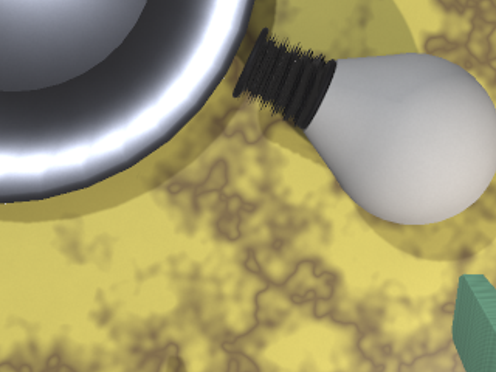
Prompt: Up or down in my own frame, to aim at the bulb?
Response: up

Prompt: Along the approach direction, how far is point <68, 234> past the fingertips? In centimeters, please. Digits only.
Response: 8

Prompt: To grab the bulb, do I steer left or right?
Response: right

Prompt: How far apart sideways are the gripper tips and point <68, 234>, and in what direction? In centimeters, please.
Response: 6 left

